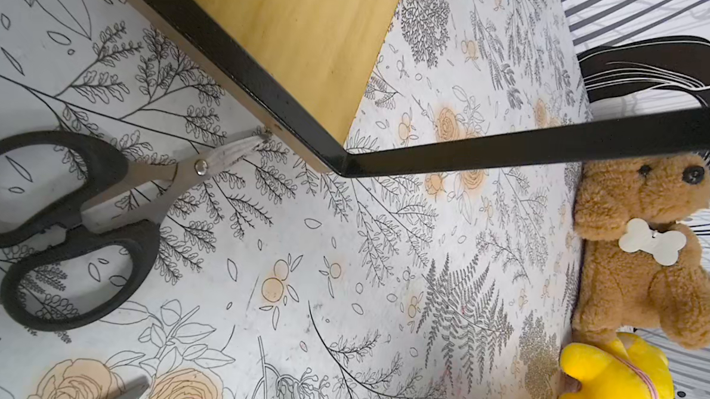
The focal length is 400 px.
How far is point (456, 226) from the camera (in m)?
0.300
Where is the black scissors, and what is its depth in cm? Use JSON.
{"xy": [115, 175], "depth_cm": 13.9}
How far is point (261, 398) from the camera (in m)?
0.191
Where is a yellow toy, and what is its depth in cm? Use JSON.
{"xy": [624, 395], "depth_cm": 42.0}
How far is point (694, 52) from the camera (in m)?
0.419
